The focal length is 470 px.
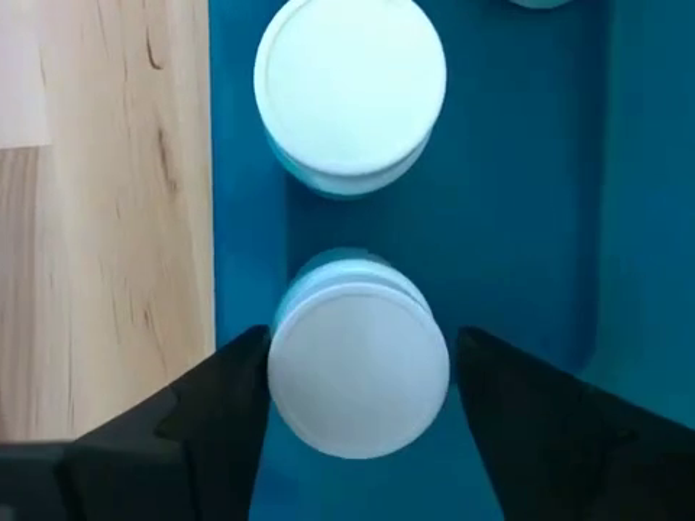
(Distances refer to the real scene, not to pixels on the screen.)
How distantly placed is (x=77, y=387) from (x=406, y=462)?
0.396 ft

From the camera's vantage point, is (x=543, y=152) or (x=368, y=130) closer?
(x=368, y=130)

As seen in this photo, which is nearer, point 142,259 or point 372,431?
point 372,431

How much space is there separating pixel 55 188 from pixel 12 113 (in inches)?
1.13

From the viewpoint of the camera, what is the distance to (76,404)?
162mm

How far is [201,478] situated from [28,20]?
0.165 m

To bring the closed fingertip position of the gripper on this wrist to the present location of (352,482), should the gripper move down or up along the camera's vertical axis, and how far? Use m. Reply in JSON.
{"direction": "down", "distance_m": 0.060}

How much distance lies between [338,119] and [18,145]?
129 millimetres

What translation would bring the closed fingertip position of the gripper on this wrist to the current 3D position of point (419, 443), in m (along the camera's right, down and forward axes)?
(0.021, 0.045, 0.058)

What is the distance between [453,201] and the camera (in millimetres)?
162

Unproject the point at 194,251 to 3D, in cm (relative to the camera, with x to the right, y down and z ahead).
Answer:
(-5.3, -0.3, 15.9)

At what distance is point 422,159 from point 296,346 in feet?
0.302

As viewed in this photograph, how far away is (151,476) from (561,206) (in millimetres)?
155

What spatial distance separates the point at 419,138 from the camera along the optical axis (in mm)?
88

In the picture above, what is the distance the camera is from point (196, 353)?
16.2 centimetres

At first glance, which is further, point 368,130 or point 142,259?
point 142,259

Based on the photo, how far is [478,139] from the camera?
0.160m

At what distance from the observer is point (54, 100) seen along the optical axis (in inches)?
5.99

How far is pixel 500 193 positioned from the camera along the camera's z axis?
162 mm

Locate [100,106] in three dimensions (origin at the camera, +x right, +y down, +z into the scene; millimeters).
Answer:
(-83, -52, 153)

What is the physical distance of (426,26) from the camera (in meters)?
0.086

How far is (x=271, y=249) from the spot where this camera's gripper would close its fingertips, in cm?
6.3

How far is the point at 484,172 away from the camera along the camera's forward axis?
16.1 centimetres

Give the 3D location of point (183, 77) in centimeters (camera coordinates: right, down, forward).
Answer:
(-5.5, -6.1, 15.4)

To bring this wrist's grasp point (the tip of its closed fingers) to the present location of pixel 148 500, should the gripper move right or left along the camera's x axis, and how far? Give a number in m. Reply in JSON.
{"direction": "left", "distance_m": 0.024}
